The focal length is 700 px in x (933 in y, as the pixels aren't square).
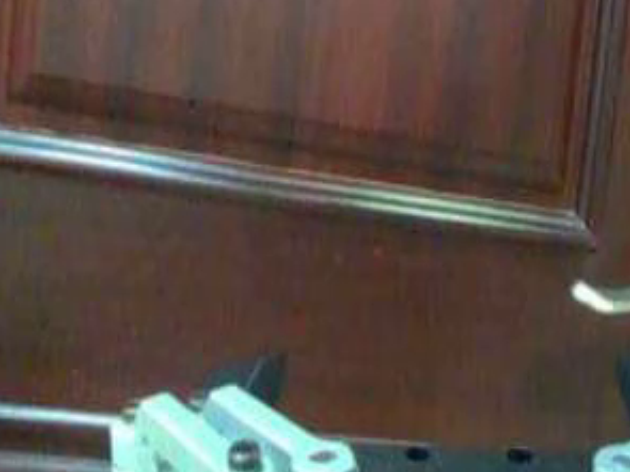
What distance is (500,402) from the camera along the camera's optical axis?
1.708 feet

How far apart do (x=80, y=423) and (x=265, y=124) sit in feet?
0.654

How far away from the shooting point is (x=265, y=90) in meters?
0.492

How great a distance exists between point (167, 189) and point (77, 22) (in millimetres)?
102

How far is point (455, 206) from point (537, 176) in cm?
6.4

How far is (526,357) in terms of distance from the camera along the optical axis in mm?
517

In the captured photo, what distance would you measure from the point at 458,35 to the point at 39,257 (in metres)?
0.309

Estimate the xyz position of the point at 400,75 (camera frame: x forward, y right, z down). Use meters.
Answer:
(0.492, 0.062, -0.086)

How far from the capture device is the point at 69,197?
49.8 cm

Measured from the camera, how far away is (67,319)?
20.03 inches

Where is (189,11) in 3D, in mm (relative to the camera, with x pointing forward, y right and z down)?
(485, -85, -116)

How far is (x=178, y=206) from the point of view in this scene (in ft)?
1.636

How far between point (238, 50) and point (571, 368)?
0.995 feet

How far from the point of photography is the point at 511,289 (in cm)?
51.0

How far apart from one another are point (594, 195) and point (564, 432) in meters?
0.138

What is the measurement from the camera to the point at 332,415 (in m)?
0.520

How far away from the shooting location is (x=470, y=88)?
1.617ft

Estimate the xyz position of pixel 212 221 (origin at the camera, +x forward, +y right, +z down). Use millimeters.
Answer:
(501, -69, -9)
